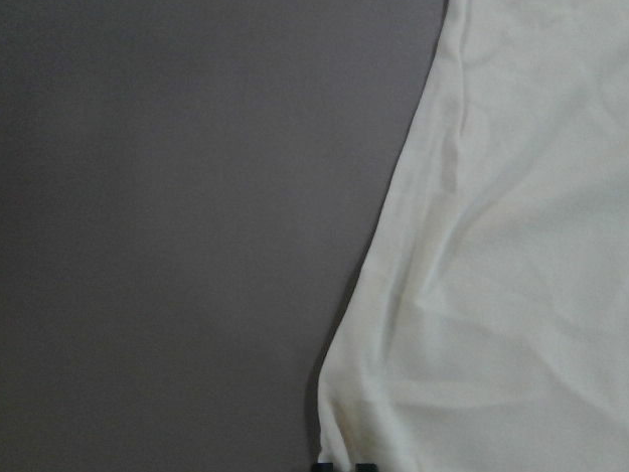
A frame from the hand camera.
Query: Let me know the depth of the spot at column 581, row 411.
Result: Depth: 0.169 m.
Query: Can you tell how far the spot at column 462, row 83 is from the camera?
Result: I'd estimate 0.177 m.
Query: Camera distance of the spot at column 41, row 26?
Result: Approximately 0.163 m.
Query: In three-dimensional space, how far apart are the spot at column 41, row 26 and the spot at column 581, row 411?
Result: Around 0.236 m, point to point.
